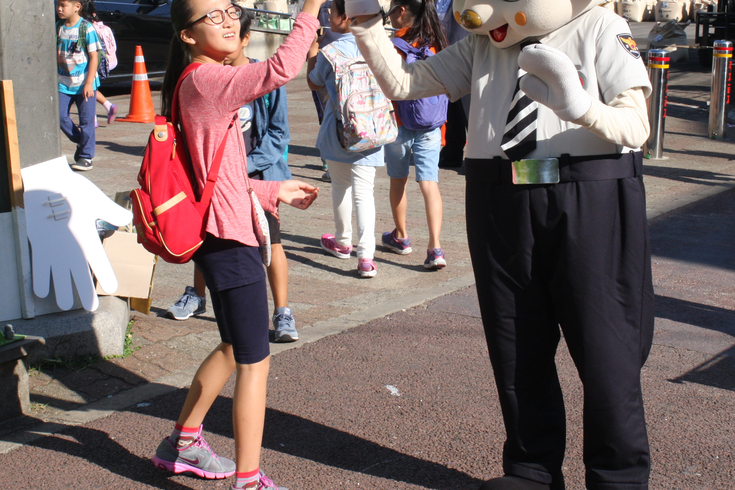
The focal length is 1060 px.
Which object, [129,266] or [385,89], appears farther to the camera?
[129,266]

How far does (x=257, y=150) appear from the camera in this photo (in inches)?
217

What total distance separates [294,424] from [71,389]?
1.06 m

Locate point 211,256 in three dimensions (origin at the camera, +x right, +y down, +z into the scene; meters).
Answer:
(-0.50, 0.04, 3.43)

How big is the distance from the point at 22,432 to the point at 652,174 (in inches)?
276

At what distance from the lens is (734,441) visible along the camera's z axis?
4042 millimetres

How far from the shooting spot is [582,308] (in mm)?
3227

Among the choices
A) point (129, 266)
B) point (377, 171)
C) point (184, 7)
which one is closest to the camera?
point (184, 7)

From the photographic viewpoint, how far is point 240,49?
12.8 feet

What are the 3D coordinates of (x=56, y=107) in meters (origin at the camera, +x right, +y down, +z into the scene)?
(-1.49, -0.66, 5.04)

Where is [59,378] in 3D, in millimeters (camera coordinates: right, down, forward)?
(-1368, 593, 4744)

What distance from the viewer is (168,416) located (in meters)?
4.35

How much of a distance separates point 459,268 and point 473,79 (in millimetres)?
3368

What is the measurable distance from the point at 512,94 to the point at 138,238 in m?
1.32

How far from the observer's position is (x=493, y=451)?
399 centimetres

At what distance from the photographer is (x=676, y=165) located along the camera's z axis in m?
10.2

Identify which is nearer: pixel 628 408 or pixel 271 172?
pixel 628 408

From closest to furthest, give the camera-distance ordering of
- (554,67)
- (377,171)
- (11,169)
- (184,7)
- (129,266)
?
(554,67) → (184,7) → (11,169) → (129,266) → (377,171)

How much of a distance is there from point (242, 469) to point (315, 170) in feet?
21.6

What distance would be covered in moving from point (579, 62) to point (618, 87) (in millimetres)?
153

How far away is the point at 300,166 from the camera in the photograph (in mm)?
10006

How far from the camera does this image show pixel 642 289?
3302 mm
